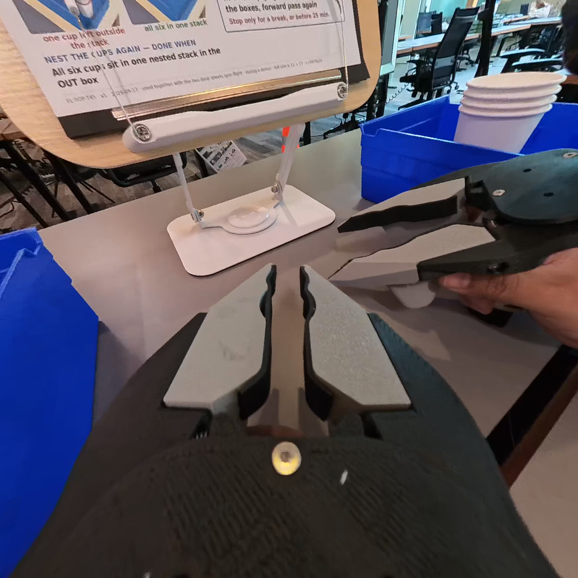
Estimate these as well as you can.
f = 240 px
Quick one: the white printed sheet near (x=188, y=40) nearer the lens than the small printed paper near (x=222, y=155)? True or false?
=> true
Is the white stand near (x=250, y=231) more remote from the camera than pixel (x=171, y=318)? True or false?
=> true
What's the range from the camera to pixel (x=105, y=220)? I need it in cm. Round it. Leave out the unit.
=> 42
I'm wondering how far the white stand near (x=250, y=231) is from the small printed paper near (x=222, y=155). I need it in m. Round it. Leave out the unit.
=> 2.16
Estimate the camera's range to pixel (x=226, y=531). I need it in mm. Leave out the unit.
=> 41
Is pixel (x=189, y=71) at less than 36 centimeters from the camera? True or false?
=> true
